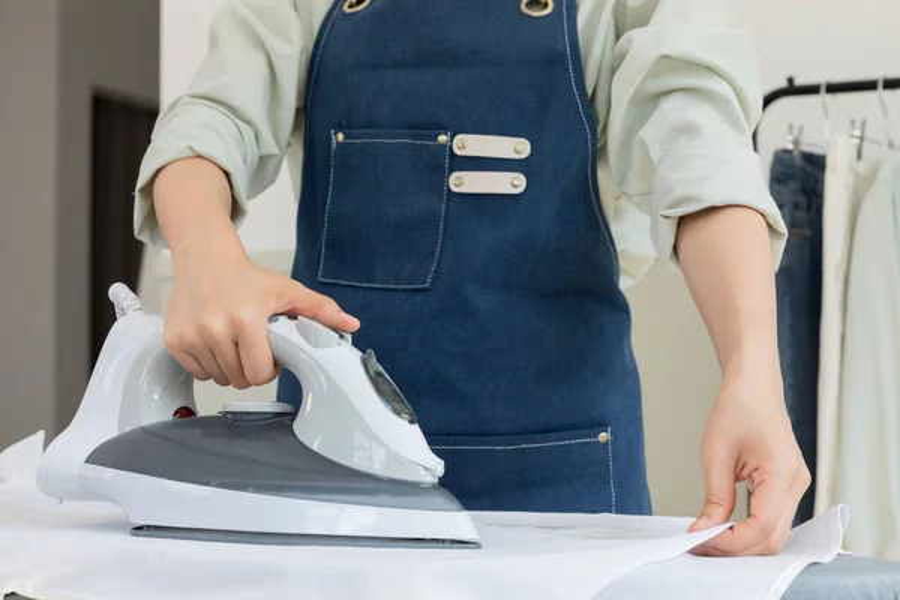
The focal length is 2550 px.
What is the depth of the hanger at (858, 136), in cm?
277.5
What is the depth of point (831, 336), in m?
2.668
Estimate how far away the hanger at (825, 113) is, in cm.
276.5
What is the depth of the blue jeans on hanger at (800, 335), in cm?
271.7
